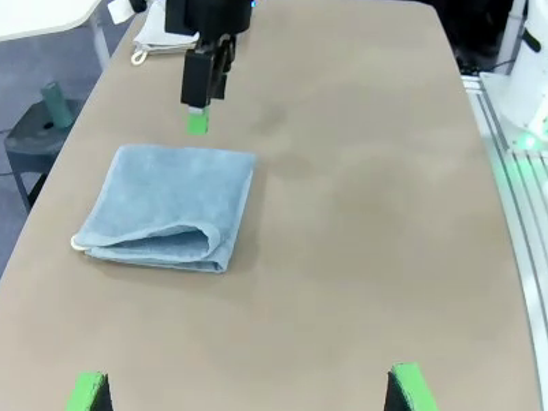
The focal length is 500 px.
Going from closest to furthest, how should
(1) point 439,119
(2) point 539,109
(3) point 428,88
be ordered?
1. (1) point 439,119
2. (3) point 428,88
3. (2) point 539,109

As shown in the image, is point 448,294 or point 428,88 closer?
point 448,294

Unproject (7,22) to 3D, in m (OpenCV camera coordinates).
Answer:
(-0.622, -0.448, 1.006)

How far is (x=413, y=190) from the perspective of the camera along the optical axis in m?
0.599

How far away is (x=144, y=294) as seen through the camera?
0.510m

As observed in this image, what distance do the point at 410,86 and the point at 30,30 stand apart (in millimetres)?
804

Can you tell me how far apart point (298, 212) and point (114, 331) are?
24.8 centimetres

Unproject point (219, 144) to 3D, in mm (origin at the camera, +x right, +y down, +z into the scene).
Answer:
(-73, -83, 663)

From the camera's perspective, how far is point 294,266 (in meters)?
0.529

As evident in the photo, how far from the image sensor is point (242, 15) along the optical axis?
0.492 metres

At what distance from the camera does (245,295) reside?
1.664 ft

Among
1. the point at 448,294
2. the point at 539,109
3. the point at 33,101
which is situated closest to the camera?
the point at 448,294

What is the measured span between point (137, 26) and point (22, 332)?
655mm

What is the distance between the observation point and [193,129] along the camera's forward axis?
556mm

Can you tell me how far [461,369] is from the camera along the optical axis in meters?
0.444

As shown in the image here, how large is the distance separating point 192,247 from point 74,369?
7.27 inches

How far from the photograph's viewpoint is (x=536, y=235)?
0.720 metres

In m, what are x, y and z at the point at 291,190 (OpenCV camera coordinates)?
(0.022, -0.018, 0.602)

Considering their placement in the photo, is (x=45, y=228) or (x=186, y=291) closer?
(x=186, y=291)

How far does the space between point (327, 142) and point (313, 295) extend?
0.234 m

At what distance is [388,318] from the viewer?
0.485 metres

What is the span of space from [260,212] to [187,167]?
12.2cm

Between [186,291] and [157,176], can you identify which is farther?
[157,176]
